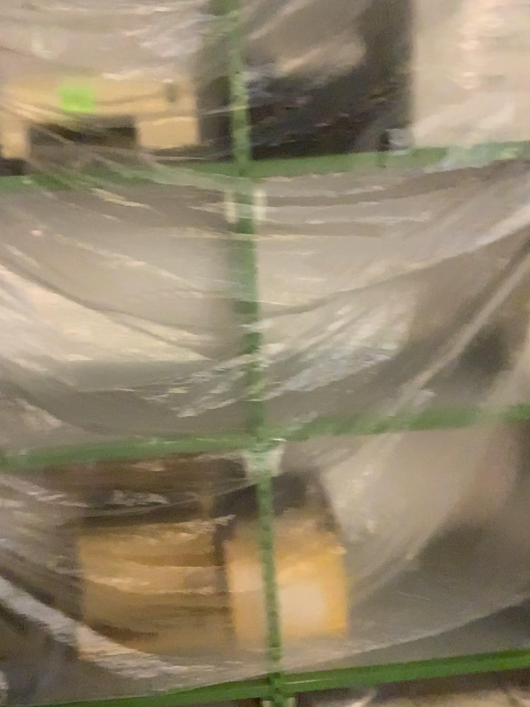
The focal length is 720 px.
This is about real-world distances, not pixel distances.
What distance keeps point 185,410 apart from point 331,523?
46 cm

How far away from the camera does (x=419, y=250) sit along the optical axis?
1638 mm

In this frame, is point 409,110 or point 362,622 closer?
point 409,110

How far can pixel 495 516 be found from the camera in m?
1.89

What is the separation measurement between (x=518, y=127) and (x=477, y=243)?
32 cm

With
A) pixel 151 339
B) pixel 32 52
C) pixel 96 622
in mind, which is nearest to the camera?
pixel 32 52

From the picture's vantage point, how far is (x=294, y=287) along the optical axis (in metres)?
1.62

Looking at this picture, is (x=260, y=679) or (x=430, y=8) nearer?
(x=430, y=8)

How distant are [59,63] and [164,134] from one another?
0.26 meters

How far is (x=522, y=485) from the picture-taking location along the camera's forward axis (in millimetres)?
1875

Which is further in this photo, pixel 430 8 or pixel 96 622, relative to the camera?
pixel 96 622

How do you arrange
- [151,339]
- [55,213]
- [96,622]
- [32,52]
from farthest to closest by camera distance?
[96,622] > [151,339] > [55,213] > [32,52]

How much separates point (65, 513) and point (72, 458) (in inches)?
5.3

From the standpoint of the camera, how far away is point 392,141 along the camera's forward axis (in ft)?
5.49

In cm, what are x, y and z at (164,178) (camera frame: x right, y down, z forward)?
(-22, -39, 160)

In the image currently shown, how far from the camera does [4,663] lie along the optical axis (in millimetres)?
1974

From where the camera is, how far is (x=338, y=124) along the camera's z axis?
164cm

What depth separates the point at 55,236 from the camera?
1581 millimetres

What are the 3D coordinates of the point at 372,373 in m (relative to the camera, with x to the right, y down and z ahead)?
(0.27, 0.05, 1.80)

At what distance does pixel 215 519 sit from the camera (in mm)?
1815

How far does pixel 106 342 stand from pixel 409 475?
0.80 meters

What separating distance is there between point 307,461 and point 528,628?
0.92 meters

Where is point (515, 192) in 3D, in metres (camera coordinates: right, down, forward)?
(0.57, -0.37, 1.66)
